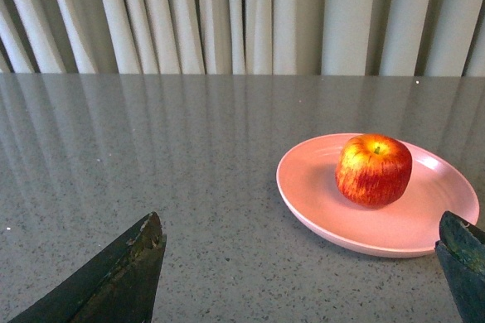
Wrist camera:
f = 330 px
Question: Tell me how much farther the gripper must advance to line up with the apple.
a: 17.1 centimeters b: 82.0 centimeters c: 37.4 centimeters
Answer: a: 17.1 centimeters

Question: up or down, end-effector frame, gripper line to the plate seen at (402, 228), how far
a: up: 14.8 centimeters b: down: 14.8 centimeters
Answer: b: down: 14.8 centimeters

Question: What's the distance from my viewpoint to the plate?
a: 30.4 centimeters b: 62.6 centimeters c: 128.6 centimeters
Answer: a: 30.4 centimeters

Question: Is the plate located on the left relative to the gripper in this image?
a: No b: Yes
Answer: a: No

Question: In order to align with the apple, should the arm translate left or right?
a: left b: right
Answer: b: right

